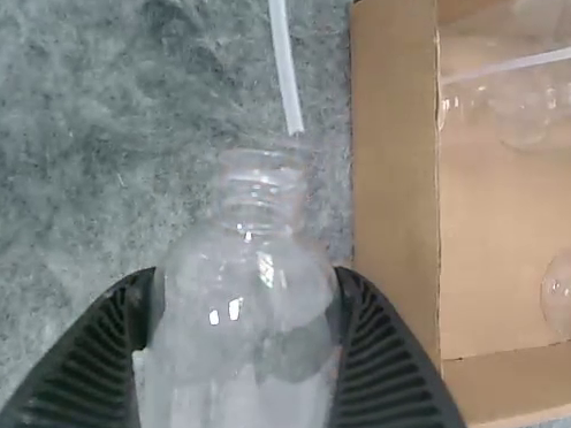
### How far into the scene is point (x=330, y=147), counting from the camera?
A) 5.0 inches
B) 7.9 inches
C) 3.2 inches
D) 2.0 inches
B

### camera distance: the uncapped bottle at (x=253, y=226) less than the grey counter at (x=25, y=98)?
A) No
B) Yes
B

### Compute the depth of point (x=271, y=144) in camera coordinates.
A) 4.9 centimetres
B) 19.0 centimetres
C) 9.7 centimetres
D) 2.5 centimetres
B

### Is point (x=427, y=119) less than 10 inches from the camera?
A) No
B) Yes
B

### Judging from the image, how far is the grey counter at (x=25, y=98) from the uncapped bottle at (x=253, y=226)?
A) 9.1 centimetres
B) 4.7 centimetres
A

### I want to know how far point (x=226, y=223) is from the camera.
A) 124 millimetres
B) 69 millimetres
A

